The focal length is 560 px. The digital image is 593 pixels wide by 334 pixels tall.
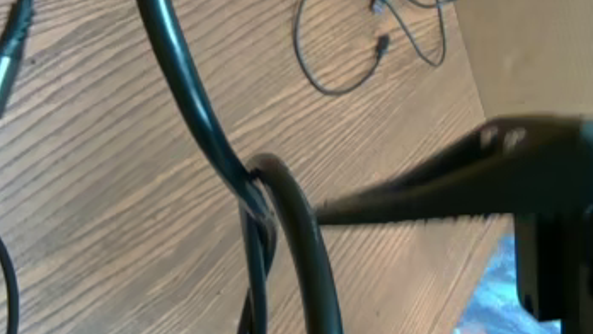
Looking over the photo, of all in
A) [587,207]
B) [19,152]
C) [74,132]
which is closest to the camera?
[587,207]

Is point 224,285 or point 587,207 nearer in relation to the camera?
point 587,207

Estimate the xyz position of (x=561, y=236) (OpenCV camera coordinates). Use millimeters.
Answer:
(86, 22, 173)

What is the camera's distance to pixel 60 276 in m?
0.37

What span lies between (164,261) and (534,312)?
0.30 metres

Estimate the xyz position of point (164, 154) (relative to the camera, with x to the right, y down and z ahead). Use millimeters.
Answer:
(-101, -9, 436)

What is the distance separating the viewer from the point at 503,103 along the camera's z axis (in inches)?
35.31

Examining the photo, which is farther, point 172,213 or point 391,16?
point 391,16

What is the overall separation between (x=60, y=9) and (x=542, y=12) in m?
0.68

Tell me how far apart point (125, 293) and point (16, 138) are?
127mm

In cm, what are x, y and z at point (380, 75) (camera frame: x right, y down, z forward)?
(10.5, -11.1, 68.3)

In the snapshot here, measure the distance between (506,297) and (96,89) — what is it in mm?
938

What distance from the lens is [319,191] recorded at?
0.57 meters

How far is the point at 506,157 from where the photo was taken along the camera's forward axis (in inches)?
5.45

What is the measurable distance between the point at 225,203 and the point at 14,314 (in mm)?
184

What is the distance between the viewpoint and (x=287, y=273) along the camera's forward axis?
0.52 meters

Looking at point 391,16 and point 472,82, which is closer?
point 391,16

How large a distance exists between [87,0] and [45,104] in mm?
83

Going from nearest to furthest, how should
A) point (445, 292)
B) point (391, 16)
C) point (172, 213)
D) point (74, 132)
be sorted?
point (74, 132) → point (172, 213) → point (391, 16) → point (445, 292)

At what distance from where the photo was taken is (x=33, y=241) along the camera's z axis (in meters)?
0.36

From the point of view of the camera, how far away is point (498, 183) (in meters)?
0.14

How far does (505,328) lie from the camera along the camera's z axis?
1126 mm

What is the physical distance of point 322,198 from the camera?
576mm
